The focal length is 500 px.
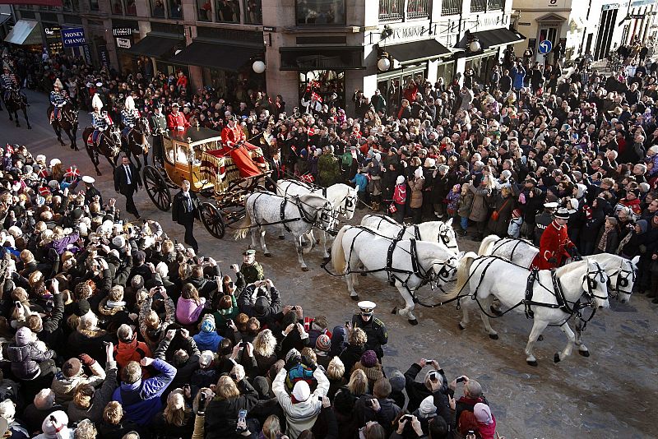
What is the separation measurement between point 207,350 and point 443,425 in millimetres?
2796

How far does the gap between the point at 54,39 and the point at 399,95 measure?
26.3 meters

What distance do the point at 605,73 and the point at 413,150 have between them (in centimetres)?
2359

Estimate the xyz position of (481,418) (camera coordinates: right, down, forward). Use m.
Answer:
(1.47, 1.92, 4.80)

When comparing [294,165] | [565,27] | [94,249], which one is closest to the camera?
[94,249]

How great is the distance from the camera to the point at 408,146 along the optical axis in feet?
43.7

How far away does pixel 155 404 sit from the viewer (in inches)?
210

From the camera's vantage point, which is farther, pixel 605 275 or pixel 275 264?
pixel 275 264

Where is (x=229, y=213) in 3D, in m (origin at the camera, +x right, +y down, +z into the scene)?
(-2.53, -0.16, 12.68)

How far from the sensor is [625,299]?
23.8ft

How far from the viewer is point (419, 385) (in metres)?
5.67

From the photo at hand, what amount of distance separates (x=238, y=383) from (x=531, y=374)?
4.69m

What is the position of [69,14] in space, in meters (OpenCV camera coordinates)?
(-16.87, -13.34, 32.50)

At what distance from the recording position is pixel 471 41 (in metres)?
24.1

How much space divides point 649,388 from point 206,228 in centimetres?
939

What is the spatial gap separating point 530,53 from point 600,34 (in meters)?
13.8

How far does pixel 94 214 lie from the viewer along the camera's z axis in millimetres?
10570

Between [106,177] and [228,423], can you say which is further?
[106,177]

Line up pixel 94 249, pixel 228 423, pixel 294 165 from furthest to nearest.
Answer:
pixel 294 165 → pixel 94 249 → pixel 228 423

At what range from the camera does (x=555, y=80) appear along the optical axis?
76.4ft

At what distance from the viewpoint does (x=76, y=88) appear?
25422mm

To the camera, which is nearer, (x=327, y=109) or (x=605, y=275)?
(x=605, y=275)

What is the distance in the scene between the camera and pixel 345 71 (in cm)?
2028
